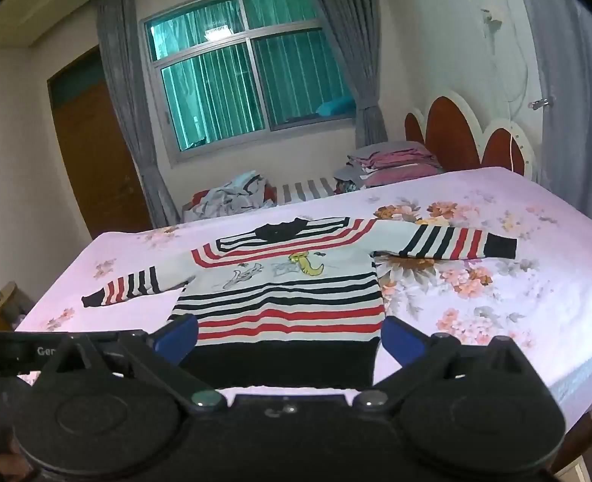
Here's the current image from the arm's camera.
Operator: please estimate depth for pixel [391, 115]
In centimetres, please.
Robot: The camera is 212.7 centimetres from pixel [391, 115].
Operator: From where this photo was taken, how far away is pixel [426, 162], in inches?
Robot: It's about 55.0 inches away.
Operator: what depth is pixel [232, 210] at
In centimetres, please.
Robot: Around 178.9 centimetres.
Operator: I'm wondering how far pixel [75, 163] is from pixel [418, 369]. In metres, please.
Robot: Just about 3.123 metres.
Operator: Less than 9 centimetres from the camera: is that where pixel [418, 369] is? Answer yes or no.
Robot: yes
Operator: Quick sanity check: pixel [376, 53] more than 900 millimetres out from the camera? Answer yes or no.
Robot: yes
